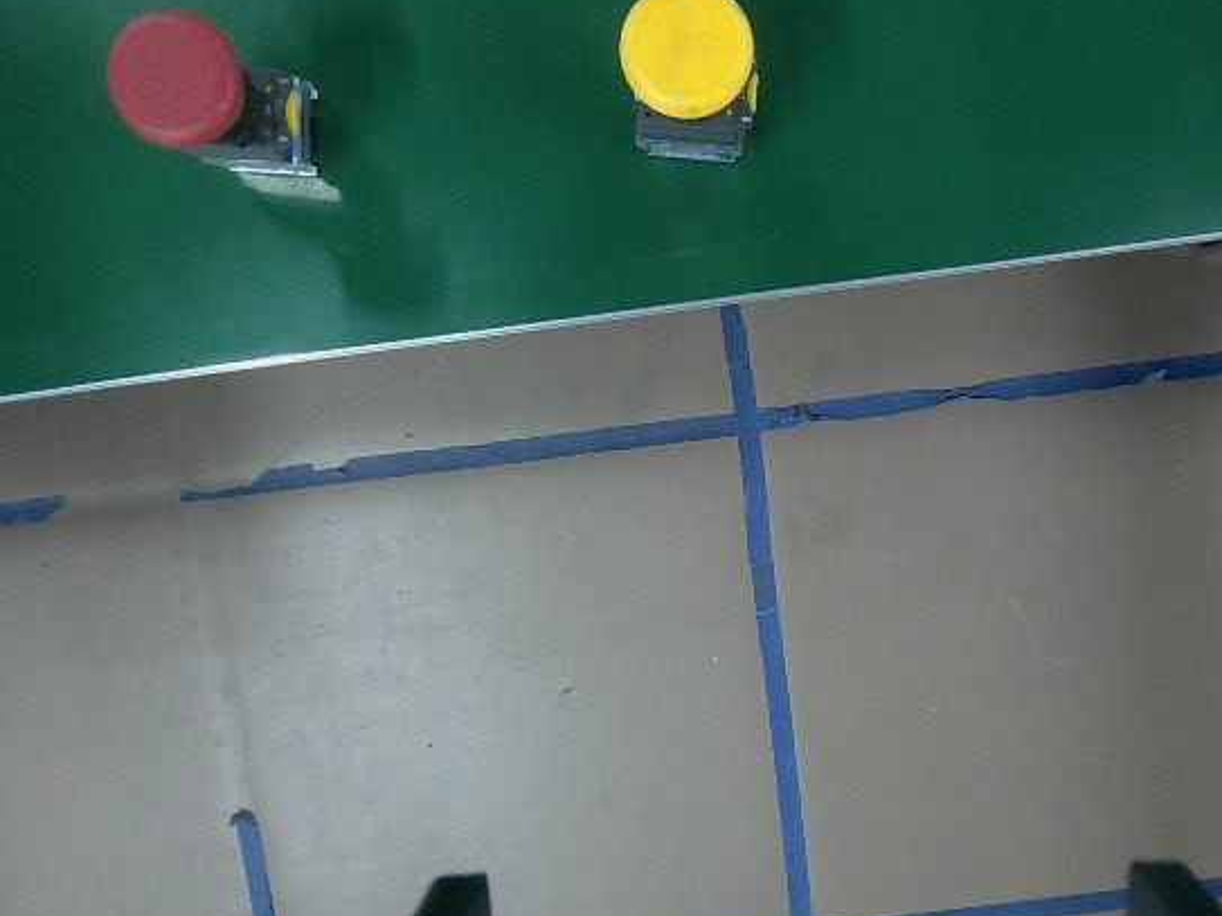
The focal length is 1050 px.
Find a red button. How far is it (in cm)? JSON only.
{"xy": [176, 75], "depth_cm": 30.3}
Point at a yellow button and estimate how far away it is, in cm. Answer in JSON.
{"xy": [687, 46], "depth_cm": 32.0}
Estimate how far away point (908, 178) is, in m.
0.370
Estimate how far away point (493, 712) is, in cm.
46.9
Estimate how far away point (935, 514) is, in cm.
46.0
